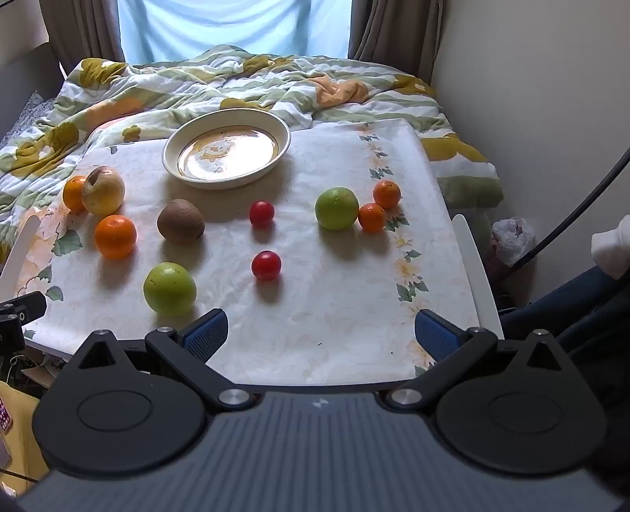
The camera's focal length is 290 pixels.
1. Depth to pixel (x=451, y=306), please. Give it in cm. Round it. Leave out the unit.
29
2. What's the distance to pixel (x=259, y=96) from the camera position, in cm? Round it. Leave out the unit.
91
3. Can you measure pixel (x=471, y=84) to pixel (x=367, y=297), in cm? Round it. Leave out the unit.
105
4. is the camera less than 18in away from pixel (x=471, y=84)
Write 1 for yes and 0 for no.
0
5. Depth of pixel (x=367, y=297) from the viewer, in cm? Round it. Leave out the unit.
30
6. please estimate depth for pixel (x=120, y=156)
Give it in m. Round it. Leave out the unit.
0.42
